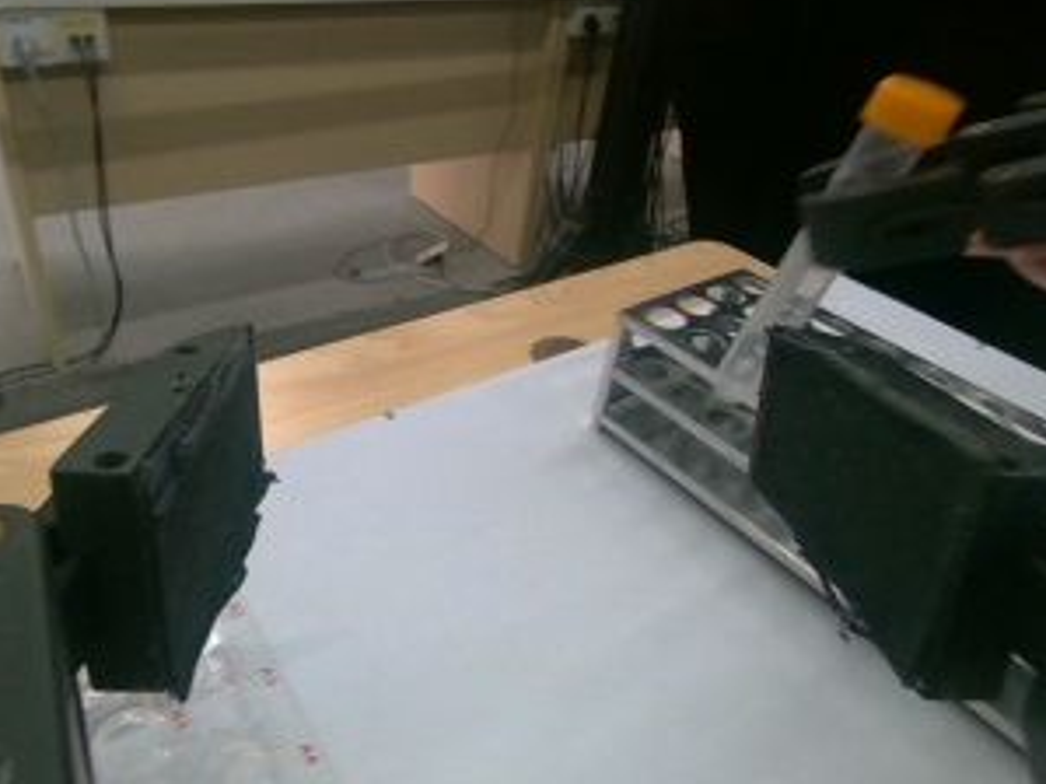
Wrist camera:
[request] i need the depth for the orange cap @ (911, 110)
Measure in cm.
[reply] 20.2
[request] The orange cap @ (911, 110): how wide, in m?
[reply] 0.021
